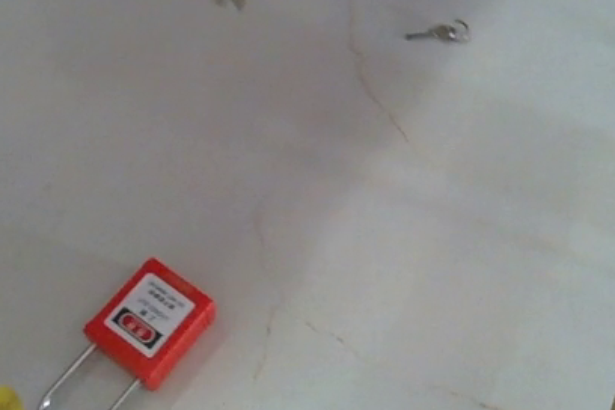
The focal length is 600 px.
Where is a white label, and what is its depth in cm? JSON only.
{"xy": [156, 309], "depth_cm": 26.2}
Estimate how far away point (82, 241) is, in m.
0.30
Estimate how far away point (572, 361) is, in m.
0.28
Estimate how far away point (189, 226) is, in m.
0.31
